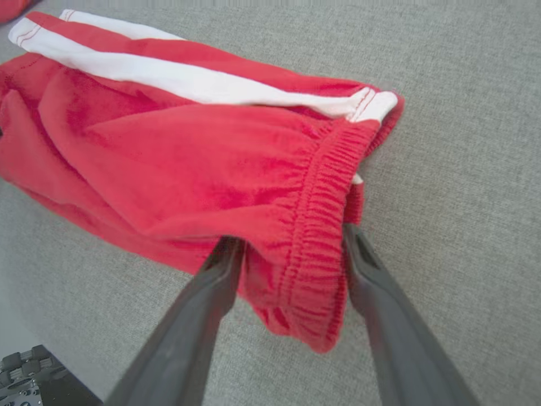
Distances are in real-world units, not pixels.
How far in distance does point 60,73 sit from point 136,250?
0.483ft

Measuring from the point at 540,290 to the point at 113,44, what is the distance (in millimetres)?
276

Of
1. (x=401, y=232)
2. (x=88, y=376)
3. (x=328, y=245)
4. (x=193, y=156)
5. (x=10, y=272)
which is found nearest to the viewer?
(x=328, y=245)

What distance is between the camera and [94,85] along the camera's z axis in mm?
193

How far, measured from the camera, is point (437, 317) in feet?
0.34

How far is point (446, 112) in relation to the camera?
0.406 ft

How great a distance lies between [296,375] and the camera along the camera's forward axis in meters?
0.12

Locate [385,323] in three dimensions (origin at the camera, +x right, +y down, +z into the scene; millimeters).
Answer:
(29, 30, 66)

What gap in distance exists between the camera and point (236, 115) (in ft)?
0.44

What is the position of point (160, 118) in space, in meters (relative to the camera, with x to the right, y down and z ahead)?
(-0.055, -0.043, 0.146)

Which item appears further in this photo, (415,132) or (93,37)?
(93,37)

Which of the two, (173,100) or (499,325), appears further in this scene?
(173,100)

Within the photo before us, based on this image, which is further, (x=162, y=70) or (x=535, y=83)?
(x=162, y=70)

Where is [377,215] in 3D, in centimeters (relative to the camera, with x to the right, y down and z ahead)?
(4.8, 0.6, 12.0)

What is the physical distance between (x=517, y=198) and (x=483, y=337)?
0.193 feet

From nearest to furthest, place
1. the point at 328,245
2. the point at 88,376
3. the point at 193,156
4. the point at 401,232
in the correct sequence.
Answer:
1. the point at 328,245
2. the point at 401,232
3. the point at 193,156
4. the point at 88,376

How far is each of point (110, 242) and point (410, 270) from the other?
0.535ft

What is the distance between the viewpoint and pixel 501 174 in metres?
0.11

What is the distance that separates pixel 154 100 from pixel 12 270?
15.5 cm

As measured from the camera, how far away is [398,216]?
11.7 cm

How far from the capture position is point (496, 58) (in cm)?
12.6

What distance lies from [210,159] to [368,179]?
0.243 feet

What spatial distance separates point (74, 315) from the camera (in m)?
0.17
